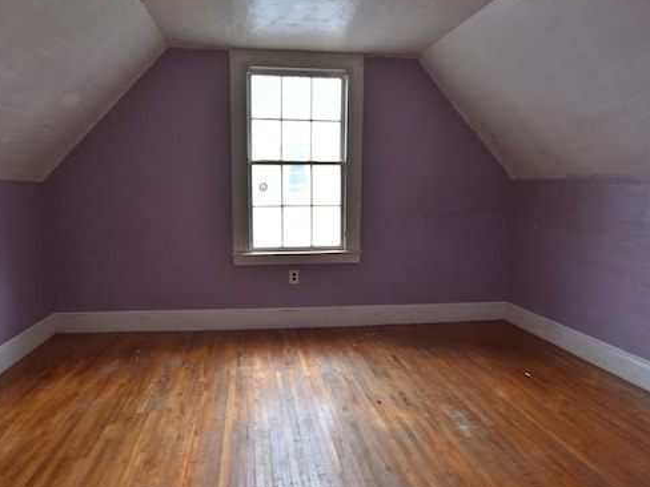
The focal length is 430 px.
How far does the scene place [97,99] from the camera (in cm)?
301

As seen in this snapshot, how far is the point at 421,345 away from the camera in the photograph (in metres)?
3.39

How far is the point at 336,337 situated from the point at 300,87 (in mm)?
2118

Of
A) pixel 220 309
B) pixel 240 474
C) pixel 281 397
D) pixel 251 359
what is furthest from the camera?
pixel 220 309

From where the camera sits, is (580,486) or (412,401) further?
(412,401)

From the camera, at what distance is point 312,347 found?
10.7ft

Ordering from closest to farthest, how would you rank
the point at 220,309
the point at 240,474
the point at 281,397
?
the point at 240,474
the point at 281,397
the point at 220,309

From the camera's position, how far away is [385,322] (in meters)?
3.89

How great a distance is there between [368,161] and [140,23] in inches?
79.6

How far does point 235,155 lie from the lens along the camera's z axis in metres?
3.49

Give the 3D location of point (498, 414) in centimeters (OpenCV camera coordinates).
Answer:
(92, 92, 236)

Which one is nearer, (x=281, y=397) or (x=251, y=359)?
(x=281, y=397)

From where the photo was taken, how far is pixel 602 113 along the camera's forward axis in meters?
2.62

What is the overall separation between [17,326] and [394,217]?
309 centimetres

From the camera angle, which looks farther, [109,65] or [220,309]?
[220,309]

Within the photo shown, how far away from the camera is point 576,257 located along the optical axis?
334 cm

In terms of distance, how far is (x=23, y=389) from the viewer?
2.44 m

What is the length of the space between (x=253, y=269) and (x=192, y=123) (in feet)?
4.32

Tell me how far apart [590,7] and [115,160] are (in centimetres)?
322

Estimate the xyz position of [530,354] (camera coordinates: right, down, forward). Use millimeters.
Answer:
(1500, 818, 3272)

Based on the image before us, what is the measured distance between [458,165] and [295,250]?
1.65 meters

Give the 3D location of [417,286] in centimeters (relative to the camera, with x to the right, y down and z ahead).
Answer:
(82, 39, 393)

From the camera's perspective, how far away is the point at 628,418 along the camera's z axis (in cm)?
238
